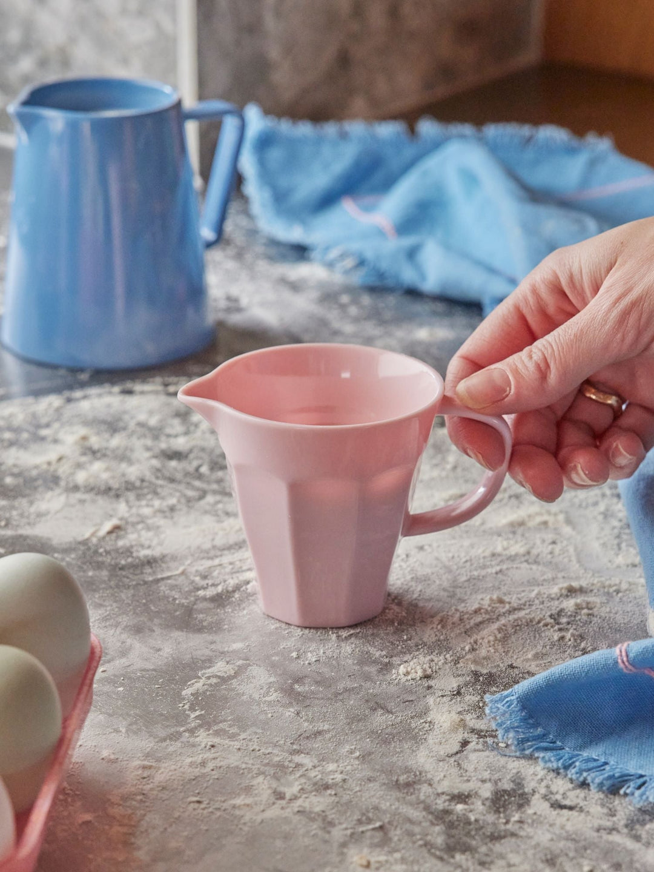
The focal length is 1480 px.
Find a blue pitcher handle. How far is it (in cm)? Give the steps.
Location: (219, 163)
Edges: (214, 243), (221, 100)
Size in the image = sqrt((221 - 214)**2 + (243 - 100)**2) = 143 px
True size ~ 7.4 cm
Distance = focal length * true size / size in the image = 1480 * 7.4 / 143 = 76.6 cm
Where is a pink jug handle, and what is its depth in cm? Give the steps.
Location: (473, 495)
Edges: (435, 532), (496, 417)
Size in the image = sqrt((496 - 435)**2 + (532 - 417)**2) = 130 px
True size ~ 4.6 cm
Distance = focal length * true size / size in the image = 1480 * 4.6 / 130 = 52.4 cm
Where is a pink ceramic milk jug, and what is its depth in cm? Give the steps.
Location: (330, 470)
Edges: (309, 344), (354, 622)
Size in the image = sqrt((354 - 309)**2 + (622 - 344)**2) = 282 px
True size ~ 9.6 cm
Distance = focal length * true size / size in the image = 1480 * 9.6 / 282 = 50.4 cm
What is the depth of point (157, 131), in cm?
67.8
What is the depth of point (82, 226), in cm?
67.5
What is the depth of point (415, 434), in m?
0.488
